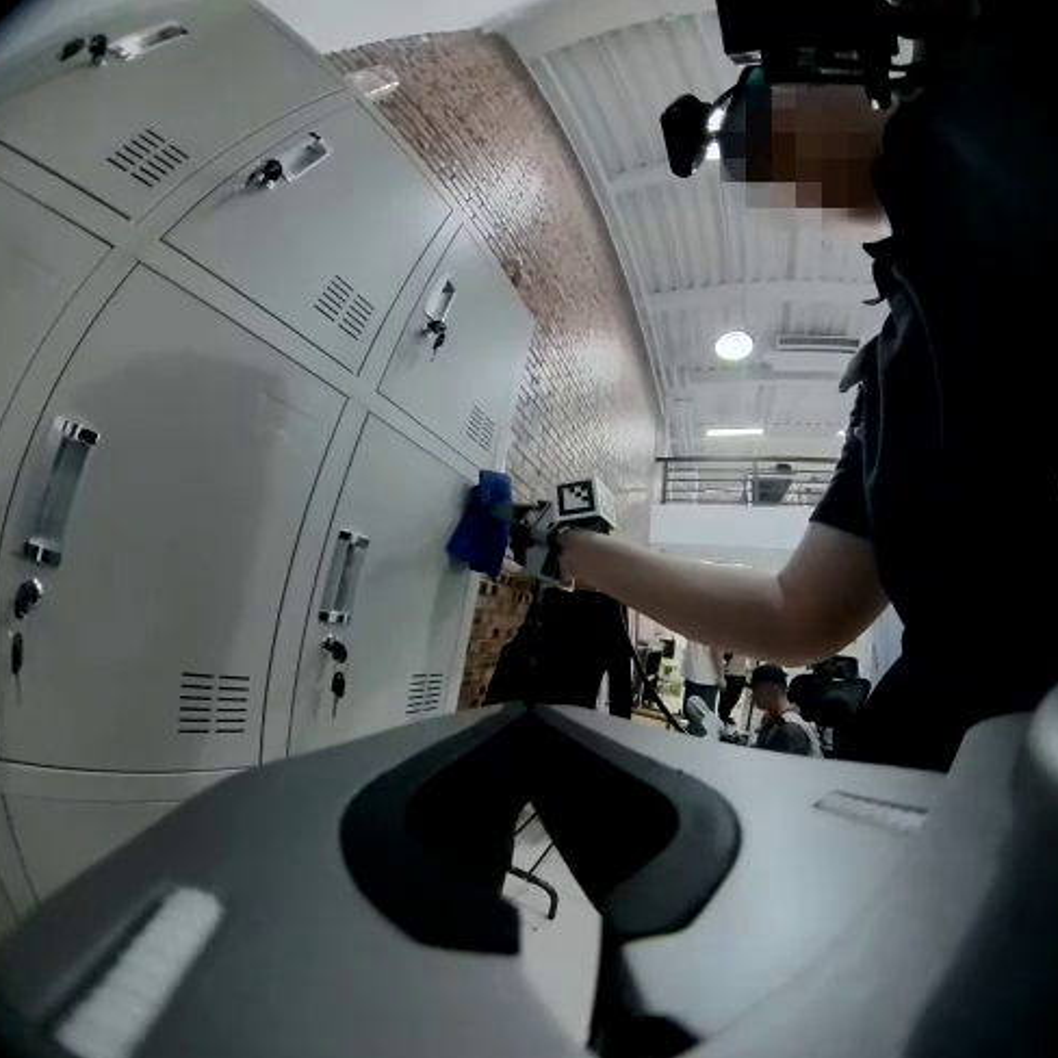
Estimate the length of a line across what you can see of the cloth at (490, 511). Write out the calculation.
Actual size ≈ 16.7 cm
Opposite edges: (469, 569), (504, 476)
Size in the image = √((504 − 469)² + (569 − 476)²) = 99 px
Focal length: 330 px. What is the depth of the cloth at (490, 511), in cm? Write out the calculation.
Distance = focal length × actual size ÷ size in the image = 330 × 16.7 ÷ 99 = 55.7 cm
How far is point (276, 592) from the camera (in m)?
0.282
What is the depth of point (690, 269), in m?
3.424
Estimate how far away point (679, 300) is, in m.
3.847
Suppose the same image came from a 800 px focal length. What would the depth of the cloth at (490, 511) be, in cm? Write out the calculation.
Distance = focal length × actual size ÷ size in the image = 800 × 16.7 ÷ 99 = 134.9 cm
